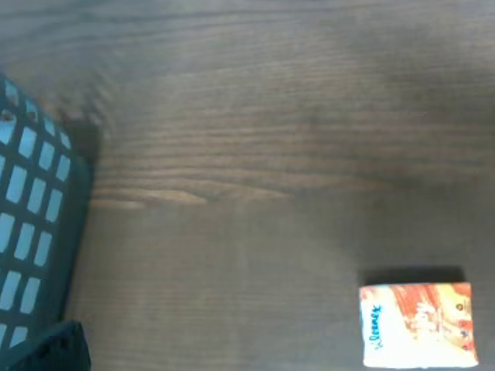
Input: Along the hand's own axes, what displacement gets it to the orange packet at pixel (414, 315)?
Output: The fingertips will meet the orange packet at pixel (414, 315) after a gripper-frame move of 76 millimeters right, 133 millimeters down and 157 millimeters forward.
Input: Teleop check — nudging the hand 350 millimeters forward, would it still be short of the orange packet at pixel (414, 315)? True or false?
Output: False
